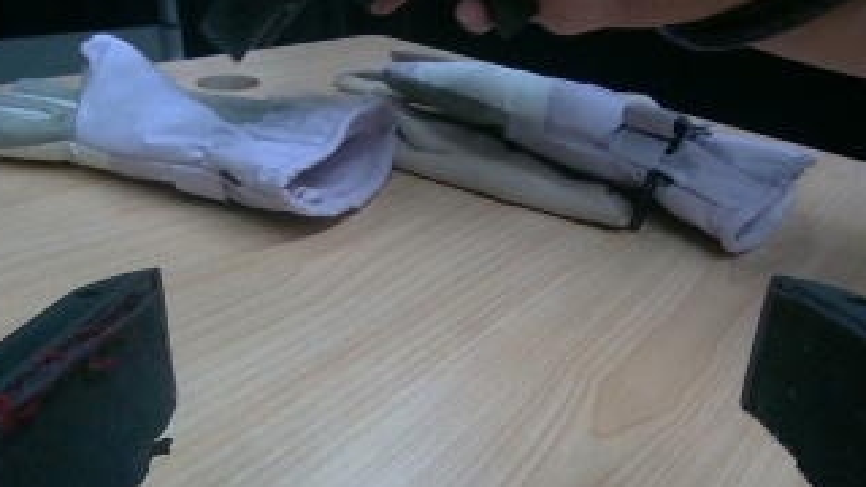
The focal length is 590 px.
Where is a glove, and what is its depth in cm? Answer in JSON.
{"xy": [721, 177], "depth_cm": 27.7}
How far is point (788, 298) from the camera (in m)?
0.08
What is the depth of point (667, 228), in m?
0.30
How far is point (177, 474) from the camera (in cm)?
15.5
